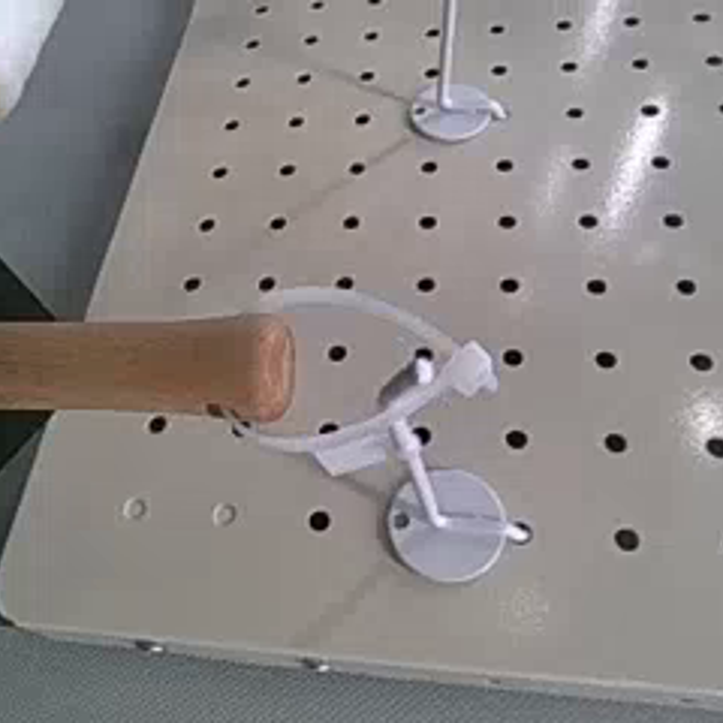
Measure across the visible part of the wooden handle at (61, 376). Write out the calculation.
True size ≈ 1.4 cm
Opposite edges: (61, 323), (61, 408)
Size in the image = 408 - 323 = 85 px
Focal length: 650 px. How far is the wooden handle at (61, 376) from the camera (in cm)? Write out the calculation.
Distance from the camera = focal length × true size / size in the image = 650 × 1.4 / 85 = 10.7 cm
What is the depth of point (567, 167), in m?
0.250
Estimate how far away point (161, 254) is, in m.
0.255
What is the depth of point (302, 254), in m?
0.246
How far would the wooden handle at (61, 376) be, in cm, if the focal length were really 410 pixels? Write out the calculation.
Distance from the camera = focal length × true size / size in the image = 410 × 1.4 / 85 = 6.8 cm
